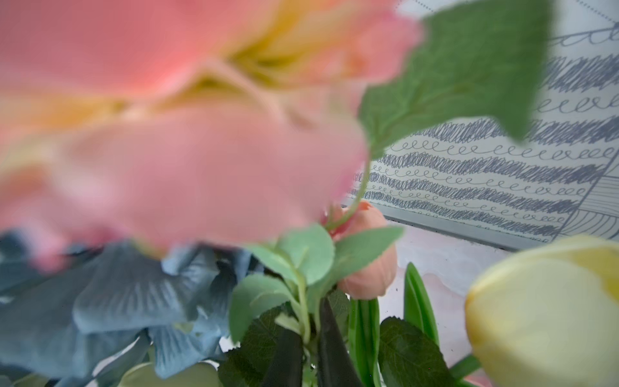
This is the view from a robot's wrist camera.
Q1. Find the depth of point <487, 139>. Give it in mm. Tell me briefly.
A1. About 250 millimetres.

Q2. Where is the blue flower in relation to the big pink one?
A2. The blue flower is below the big pink flower.

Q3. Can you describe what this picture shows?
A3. It is a close-up of what look like artificial flowers in several colours, with a black-and-white scribble-patterned surface behind them.

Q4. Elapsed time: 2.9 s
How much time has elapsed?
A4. 2.9 seconds

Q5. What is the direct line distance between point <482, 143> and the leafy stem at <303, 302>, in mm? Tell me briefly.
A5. About 290 millimetres apart.

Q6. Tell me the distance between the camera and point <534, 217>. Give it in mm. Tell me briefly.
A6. 296 millimetres, roughly.

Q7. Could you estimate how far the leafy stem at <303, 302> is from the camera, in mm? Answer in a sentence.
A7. It's about 79 millimetres away.

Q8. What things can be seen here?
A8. There are pink, blue and pale yellow flowers, green leaves, stems, a dark two-pronged tool and a patterned surface.

